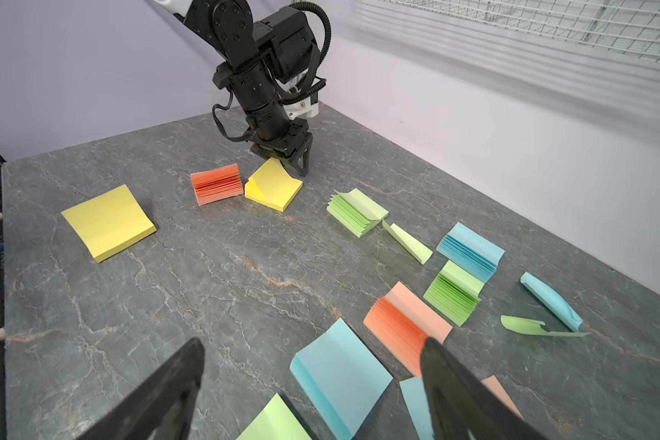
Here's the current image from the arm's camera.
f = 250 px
[request] Which direction, right or left, do you sweep the thin light blue page located at x=353, y=379 to get it farther from the gripper, as the camera sees it?
[reply] right
[request] The arm must reach the pale yellow-green page located at x=108, y=220, starting from the thin light blue page located at x=353, y=379; which direction across the image is that, right or left?
[reply] left
[request] If the camera image were accidentally flipped horizontally once, which side of the gripper would the pale yellow-green page located at x=108, y=220 be on, left or right?
[reply] right
[request] If the image is covered over from the top downward, is the pale yellow-green page located at x=108, y=220 hidden before the thin light blue page located at x=353, y=379?
[reply] yes
